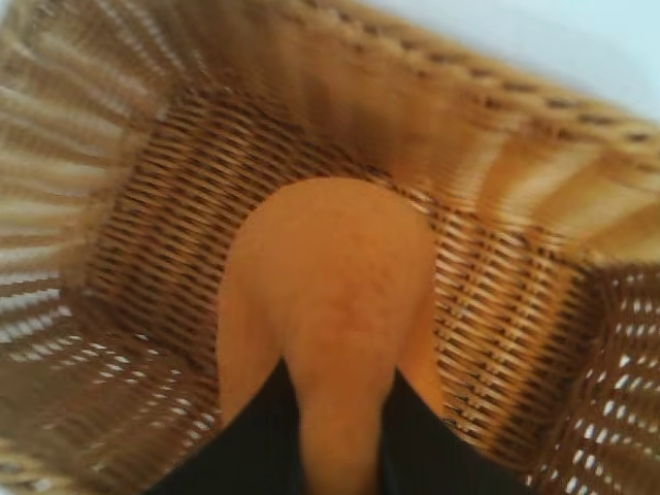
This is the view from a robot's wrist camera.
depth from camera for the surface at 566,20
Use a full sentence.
The surface at 566,20 appears at a camera distance of 182 millimeters.

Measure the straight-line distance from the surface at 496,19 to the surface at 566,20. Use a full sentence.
The estimated distance from the surface at 566,20 to the surface at 496,19 is 23 millimeters.

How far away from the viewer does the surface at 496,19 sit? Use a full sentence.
Judging by eye, the surface at 496,19 is 184 millimeters from the camera.

